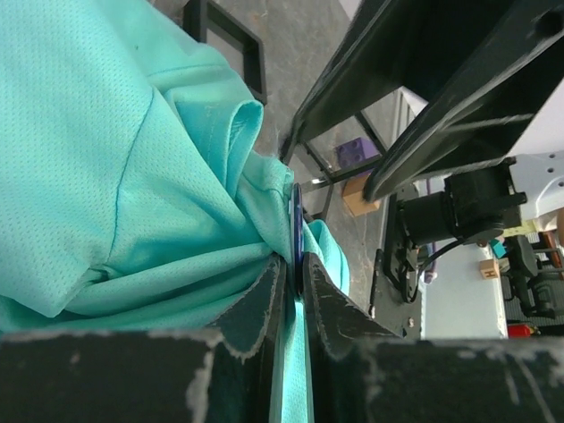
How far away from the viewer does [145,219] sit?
0.458 feet

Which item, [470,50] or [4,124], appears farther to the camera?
[470,50]

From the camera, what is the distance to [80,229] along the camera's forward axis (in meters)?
0.128

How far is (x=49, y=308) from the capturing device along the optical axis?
11.8 centimetres

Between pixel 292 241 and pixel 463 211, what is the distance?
1.202 ft

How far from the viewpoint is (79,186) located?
13.2 centimetres

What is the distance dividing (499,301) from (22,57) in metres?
0.976

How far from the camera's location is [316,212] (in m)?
0.367

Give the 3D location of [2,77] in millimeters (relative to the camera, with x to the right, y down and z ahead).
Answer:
(-86, -41, 123)

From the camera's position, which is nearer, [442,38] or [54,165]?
[54,165]

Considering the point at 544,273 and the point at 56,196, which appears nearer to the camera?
the point at 56,196

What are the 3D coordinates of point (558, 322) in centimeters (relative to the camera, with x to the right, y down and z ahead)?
(254.8, 102.2, 340.7)

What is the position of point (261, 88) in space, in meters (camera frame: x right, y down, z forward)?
(-0.016, -0.100, 0.318)

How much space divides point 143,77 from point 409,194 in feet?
1.551

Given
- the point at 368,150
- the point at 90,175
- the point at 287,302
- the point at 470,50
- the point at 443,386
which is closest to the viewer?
the point at 443,386

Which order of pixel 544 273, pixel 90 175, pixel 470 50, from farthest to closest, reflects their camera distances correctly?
1. pixel 544 273
2. pixel 470 50
3. pixel 90 175

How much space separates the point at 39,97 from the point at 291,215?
0.091 metres

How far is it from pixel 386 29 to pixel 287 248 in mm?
98

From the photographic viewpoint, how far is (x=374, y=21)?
14.8cm

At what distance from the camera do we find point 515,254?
109.94 inches

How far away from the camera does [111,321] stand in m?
0.129

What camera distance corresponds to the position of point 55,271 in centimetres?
11.9

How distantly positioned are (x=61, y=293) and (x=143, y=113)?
6.7cm
